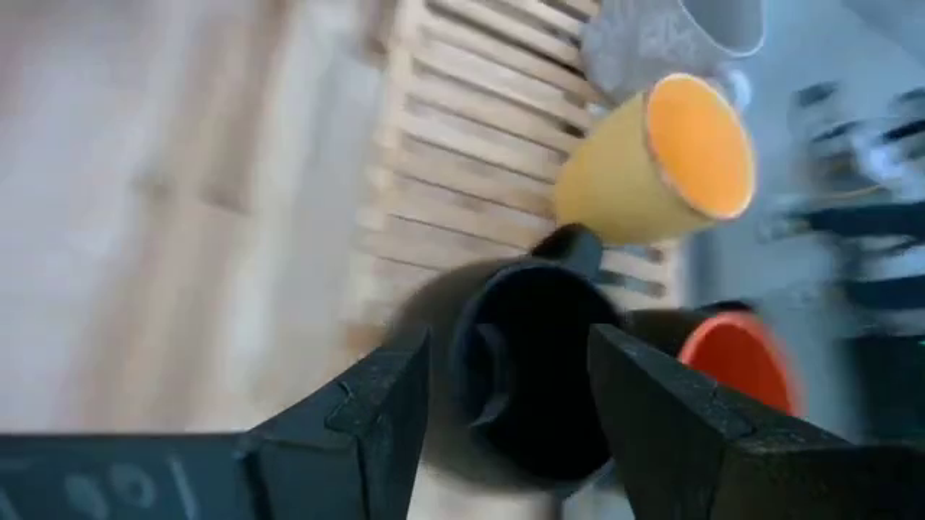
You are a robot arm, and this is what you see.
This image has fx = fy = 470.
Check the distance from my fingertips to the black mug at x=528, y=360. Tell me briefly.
It measures 129 mm.
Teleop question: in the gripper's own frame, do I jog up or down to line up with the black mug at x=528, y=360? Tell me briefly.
Go down.
